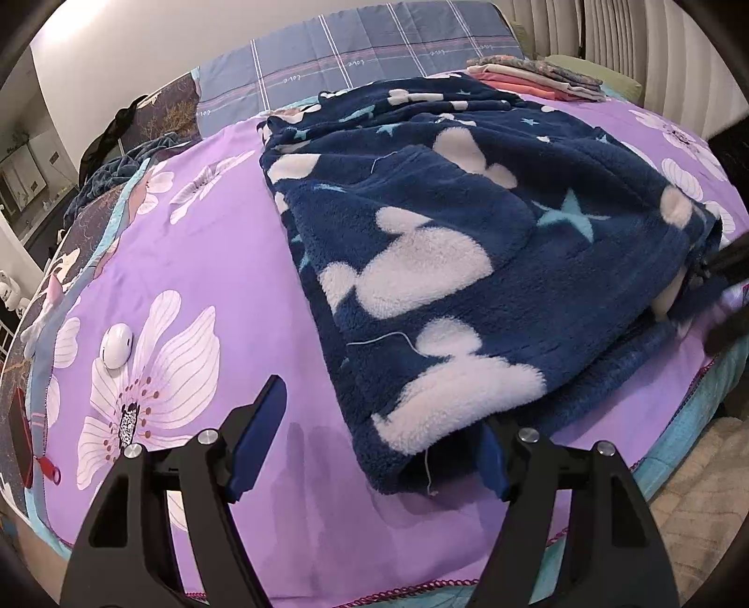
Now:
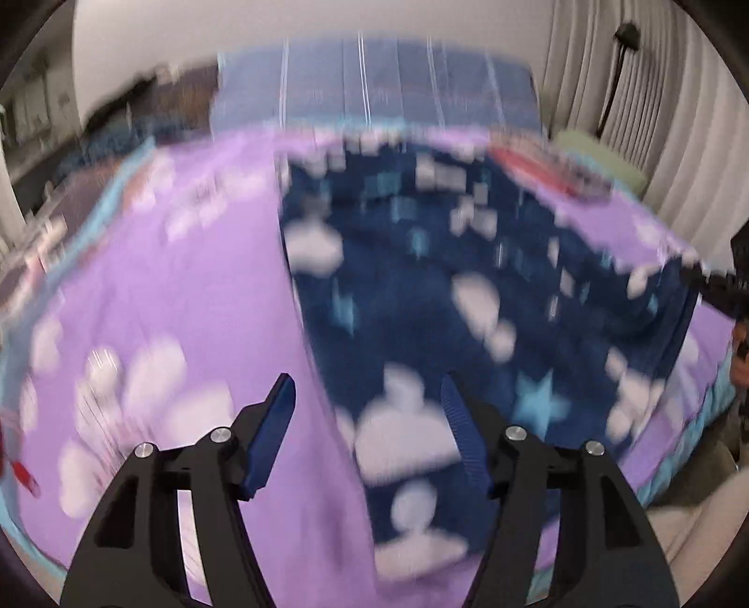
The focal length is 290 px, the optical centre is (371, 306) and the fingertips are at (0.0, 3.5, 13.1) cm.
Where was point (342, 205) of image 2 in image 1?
[320, 136]
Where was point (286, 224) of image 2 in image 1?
[269, 162]
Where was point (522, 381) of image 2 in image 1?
[541, 207]
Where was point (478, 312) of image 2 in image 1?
[468, 167]
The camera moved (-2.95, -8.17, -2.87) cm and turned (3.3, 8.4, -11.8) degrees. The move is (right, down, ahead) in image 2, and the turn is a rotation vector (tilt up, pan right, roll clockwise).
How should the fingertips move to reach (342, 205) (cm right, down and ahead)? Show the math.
Same point in image 1: (320, 136)
Lens distortion: too large to triangulate
Estimated depth ≈ 34.1 cm
Right of the camera ≈ -3.6 cm
Down from the camera ≈ -12.5 cm
From the fingertips = (right, down, depth) − fingertips = (-3.6, -12.5, 34.1) − (0.0, 3.5, 13.1) = (-3.6, -16.0, 21.0) cm
Between the fingers? no
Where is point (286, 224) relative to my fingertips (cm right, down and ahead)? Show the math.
Same point in image 1: (269, 162)
Lens distortion: too large to triangulate
Estimated depth ≈ 30.7 cm
Right of the camera ≈ -9.5 cm
Down from the camera ≈ -9.2 cm
From the fingertips = (right, down, depth) − fingertips = (-9.5, -9.2, 30.7) − (0.0, 3.5, 13.1) = (-9.5, -12.7, 17.6) cm
Between the fingers? no
